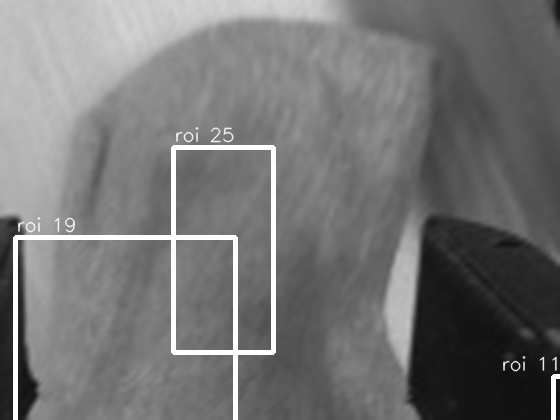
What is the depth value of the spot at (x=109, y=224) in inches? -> 5.5 inches
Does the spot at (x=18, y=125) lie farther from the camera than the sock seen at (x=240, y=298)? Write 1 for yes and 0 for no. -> 1
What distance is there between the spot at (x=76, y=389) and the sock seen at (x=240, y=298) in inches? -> 1.2 inches
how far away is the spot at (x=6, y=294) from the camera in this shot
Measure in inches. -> 3.5 inches
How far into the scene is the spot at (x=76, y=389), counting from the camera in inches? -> 5.5 inches
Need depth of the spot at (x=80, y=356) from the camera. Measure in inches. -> 5.5 inches
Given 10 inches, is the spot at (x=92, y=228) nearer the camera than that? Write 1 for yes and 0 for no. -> 1
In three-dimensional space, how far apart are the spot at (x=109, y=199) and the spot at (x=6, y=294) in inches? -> 2.1 inches
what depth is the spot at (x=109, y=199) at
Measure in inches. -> 5.5 inches
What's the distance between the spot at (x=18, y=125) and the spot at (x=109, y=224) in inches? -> 1.6 inches
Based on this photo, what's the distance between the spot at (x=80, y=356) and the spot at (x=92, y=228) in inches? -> 0.8 inches
